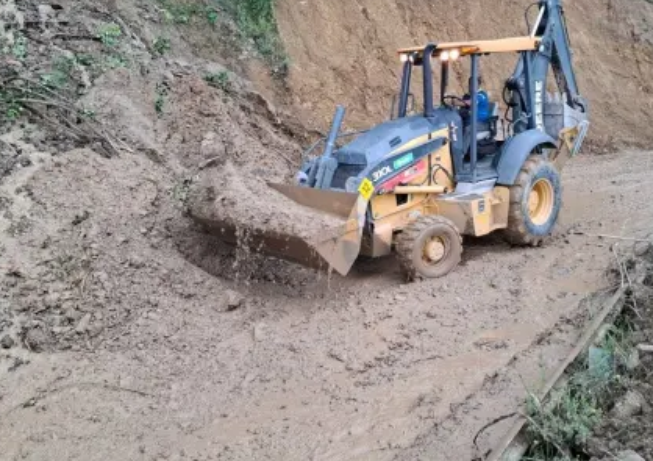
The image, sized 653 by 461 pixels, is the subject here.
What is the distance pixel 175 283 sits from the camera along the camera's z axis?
21.3 ft

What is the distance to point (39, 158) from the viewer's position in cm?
717

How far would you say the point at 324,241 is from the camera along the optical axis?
6051mm

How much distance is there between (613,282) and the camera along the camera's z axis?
6192 mm

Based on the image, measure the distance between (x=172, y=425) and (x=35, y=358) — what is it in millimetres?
1312

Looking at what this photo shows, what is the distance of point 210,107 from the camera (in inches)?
355

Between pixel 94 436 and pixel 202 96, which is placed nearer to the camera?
pixel 94 436

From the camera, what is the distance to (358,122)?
36.6 feet

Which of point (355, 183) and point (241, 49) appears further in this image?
point (241, 49)

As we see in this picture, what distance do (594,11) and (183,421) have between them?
1266 cm

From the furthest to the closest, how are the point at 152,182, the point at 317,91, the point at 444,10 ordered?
the point at 444,10
the point at 317,91
the point at 152,182

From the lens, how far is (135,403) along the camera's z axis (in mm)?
5128

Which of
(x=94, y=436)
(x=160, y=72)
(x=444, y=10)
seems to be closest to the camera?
(x=94, y=436)

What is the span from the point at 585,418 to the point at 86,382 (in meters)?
3.42

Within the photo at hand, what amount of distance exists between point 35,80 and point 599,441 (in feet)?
22.2

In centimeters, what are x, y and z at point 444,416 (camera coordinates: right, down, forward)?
(77, 121, 469)

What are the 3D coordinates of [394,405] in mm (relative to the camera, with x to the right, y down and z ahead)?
(465, 1193, 4924)

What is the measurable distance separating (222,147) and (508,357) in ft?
14.8

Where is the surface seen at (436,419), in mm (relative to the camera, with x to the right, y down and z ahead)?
(716, 1226, 4672)

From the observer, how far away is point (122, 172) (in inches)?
296

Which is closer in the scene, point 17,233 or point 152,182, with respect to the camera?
point 17,233

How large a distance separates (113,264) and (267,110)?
13.5 feet

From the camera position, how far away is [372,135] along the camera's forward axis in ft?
23.1
